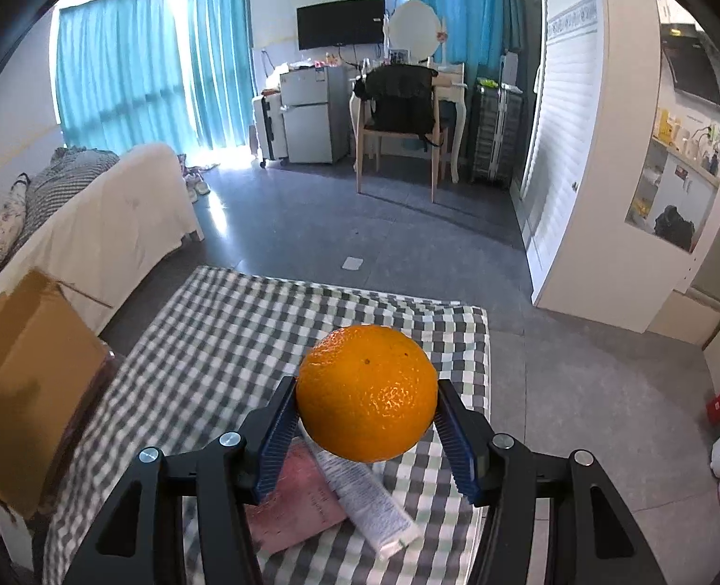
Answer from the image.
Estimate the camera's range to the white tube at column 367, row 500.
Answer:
Its depth is about 0.153 meters.
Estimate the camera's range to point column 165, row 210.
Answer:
Its depth is about 1.131 meters.
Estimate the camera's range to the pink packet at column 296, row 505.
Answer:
Its depth is about 0.152 meters.
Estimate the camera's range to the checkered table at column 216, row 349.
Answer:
Its depth is about 0.260 meters.
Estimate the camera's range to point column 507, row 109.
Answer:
Its depth is about 1.384 meters.
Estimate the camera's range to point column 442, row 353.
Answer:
Its depth is about 0.241 meters.
